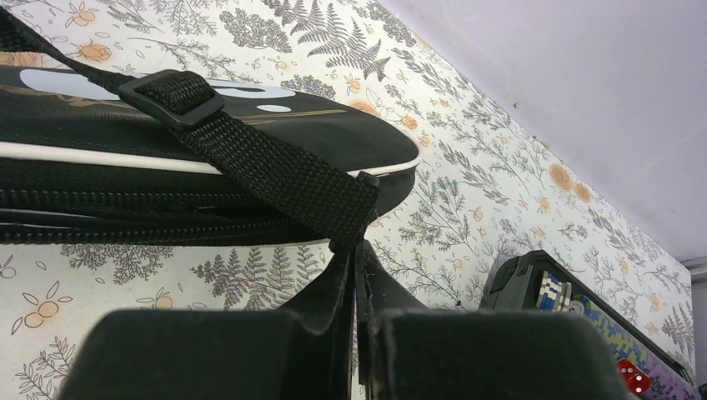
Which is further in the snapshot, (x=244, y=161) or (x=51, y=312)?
(x=51, y=312)

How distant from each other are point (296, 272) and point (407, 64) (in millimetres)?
299

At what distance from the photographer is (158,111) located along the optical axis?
10.4 centimetres

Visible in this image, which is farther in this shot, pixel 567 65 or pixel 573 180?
pixel 573 180

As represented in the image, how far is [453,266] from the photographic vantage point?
34.7 cm

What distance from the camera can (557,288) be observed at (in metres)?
0.303

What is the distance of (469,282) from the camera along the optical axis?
34.7cm

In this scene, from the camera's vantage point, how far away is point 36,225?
0.313 feet

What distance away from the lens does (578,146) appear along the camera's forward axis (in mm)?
494

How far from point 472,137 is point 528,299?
21.3 centimetres

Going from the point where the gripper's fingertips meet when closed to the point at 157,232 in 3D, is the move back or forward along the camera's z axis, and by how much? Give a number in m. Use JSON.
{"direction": "back", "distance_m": 0.041}

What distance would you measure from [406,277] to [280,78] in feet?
0.738

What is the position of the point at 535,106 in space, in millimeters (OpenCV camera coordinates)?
(243, -133, 487)

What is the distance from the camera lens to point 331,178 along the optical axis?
11.6 centimetres

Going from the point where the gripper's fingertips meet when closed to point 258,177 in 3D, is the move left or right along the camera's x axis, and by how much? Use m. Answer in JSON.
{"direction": "left", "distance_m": 0.029}

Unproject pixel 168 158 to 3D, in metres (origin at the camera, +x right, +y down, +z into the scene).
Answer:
(-0.055, -0.013, 0.104)

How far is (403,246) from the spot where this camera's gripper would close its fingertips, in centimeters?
18.9

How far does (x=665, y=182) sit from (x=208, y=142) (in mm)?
576

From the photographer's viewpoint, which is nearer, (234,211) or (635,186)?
(234,211)

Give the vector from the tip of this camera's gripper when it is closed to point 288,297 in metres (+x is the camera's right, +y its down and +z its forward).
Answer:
(-0.051, 0.052, 0.122)

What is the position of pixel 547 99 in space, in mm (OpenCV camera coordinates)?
(251, -138, 472)

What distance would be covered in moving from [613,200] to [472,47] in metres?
0.302

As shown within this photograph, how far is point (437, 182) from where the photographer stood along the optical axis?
0.384m

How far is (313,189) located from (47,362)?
207 millimetres

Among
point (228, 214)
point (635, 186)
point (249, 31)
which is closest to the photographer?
point (228, 214)

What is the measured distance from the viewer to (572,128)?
18.97 inches

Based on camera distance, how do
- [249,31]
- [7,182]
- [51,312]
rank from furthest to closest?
1. [249,31]
2. [51,312]
3. [7,182]
